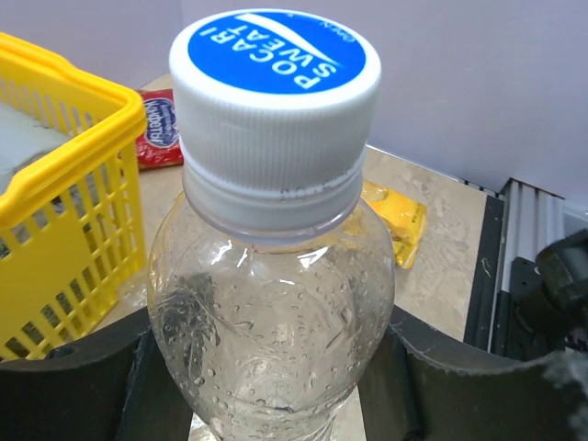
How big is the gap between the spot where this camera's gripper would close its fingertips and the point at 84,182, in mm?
212

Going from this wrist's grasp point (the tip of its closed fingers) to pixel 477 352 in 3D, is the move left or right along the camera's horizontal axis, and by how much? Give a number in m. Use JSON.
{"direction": "right", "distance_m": 0.045}

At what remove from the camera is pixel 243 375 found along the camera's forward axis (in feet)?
0.225

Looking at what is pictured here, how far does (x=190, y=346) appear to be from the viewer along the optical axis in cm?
7.2

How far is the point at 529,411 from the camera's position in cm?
3.9

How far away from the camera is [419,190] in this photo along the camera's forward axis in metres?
0.626

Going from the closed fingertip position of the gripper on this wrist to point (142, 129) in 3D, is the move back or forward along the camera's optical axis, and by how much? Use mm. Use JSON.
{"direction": "forward", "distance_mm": 152}

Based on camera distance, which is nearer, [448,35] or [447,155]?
[448,35]

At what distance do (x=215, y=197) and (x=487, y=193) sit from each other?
71.2 centimetres

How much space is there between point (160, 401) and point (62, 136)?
1.065ft

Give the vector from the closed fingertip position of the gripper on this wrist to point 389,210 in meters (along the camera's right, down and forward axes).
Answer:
(0.143, -0.043, 0.395)

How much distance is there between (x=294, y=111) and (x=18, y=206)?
0.813 feet

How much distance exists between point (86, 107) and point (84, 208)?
9.4 centimetres

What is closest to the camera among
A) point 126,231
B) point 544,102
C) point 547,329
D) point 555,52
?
point 126,231

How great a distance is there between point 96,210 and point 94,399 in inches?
11.32

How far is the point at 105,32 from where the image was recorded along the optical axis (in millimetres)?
607

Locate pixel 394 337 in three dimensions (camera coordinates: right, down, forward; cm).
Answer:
(2.3, 2.7, 8.5)

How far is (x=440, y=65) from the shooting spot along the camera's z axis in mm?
586

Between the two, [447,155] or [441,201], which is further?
[447,155]

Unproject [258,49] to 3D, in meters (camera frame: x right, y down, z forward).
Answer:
(-0.006, -0.024, 0.048)

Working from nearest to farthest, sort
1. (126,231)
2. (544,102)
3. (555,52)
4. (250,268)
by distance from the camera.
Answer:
(250,268) → (126,231) → (555,52) → (544,102)

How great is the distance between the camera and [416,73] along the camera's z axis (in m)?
0.610

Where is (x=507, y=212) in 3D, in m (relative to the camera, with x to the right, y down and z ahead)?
(0.361, -0.019, 0.617)

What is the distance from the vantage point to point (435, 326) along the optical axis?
45.9cm

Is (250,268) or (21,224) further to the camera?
(21,224)

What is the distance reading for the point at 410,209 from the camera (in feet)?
1.802

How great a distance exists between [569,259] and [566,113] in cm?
29.9
